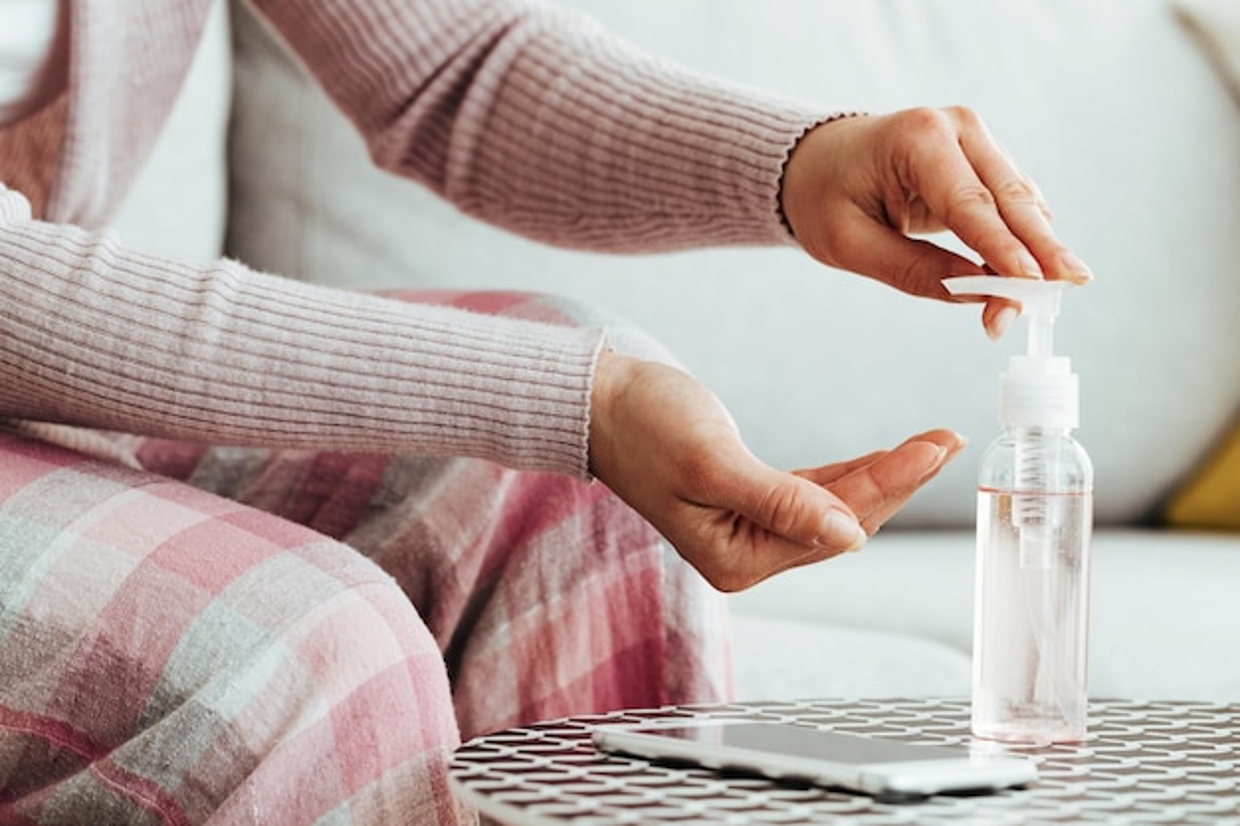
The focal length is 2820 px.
the pump nozzle at x=1038, y=367 distance from the white pump dispenser at x=1031, y=537 (m)	0.064
the white pump dispenser at x=1031, y=537 distance from lens (m)	0.969
the smartphone at x=819, y=757 distance from pixel x=199, y=393 (m)	0.303
nearest pick (pixel x=529, y=208, the smartphone at x=819, y=757)	smartphone at x=819, y=757
the pump nozzle at x=1038, y=367 distance from viewpoint (m)	0.942
pixel x=149, y=664 camera distance (m)	0.966
viewer distance to pixel x=484, y=153 (m)	1.334
